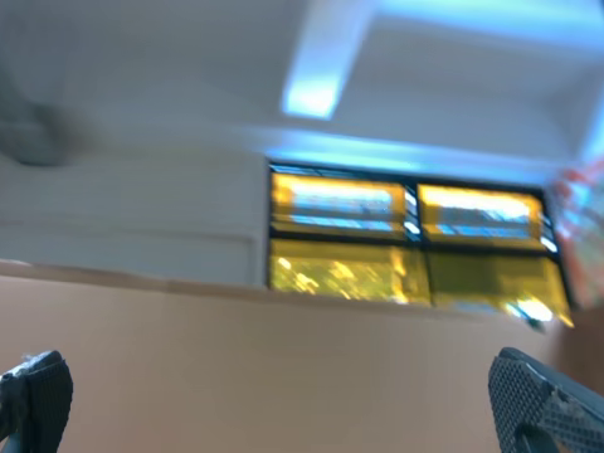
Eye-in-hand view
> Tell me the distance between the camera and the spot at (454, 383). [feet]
roughly 3.3 feet
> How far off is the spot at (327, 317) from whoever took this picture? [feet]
roughly 3.1 feet
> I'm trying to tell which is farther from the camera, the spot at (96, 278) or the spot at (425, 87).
the spot at (425, 87)
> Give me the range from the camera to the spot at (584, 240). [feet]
roughly 8.7 feet
